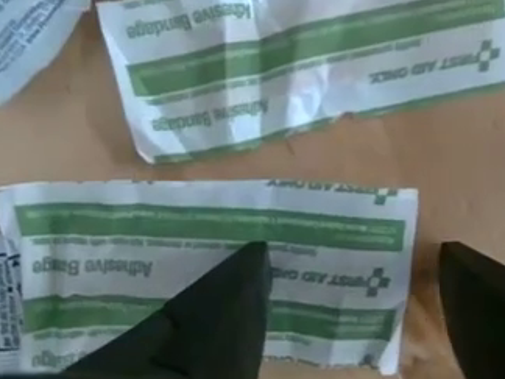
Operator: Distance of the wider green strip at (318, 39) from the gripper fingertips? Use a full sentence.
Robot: The wider green strip at (318, 39) is located 47 mm from the end effector's fingertips.
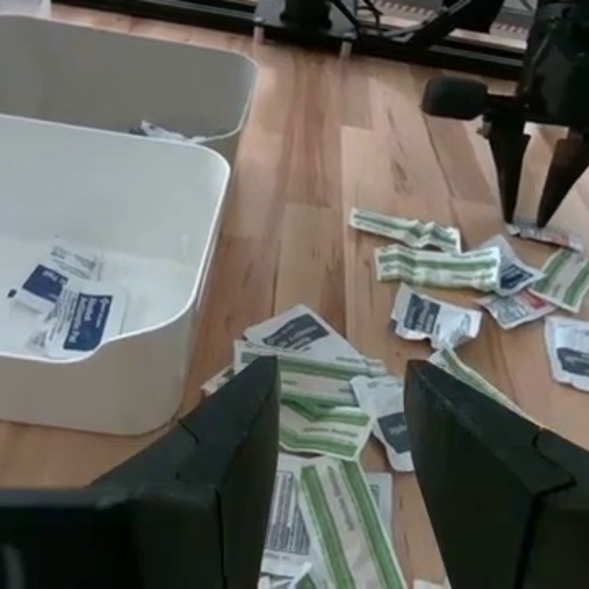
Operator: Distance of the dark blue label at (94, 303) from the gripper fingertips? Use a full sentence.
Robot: The dark blue label at (94, 303) is located 215 mm from the end effector's fingertips.
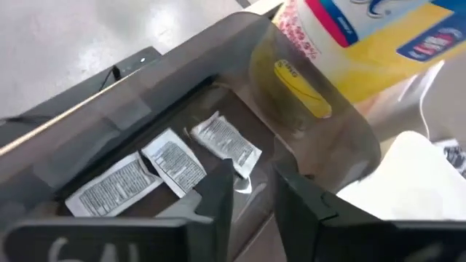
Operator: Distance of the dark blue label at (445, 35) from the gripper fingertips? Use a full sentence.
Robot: The dark blue label at (445, 35) is located 112 mm from the end effector's fingertips.
